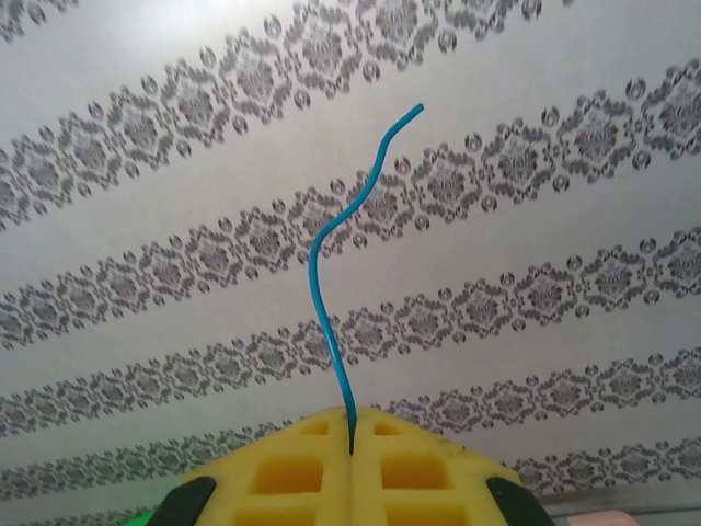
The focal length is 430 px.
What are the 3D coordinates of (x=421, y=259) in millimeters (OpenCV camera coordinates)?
(66, -8, 407)

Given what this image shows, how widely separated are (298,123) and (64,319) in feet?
1.231

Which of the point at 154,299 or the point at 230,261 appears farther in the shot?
the point at 154,299

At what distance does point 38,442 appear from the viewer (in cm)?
63.3

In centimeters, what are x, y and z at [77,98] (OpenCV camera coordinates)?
(-23.9, -14.8, 37.2)

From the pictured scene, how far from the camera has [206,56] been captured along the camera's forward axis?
0.342m

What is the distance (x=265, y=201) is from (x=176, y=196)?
8.7 cm

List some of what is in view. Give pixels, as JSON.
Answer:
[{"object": "blue-green cable", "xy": [314, 264]}]

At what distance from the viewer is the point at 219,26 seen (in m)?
0.330

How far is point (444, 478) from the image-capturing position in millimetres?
68

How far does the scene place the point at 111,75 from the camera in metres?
0.359

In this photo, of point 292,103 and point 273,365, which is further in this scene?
point 273,365

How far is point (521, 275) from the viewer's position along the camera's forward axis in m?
0.402

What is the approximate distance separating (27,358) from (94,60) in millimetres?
400

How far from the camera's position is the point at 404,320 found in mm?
444

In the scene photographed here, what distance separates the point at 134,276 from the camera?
46.0 centimetres

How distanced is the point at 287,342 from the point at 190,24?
31.3 cm

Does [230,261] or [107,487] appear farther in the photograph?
[107,487]
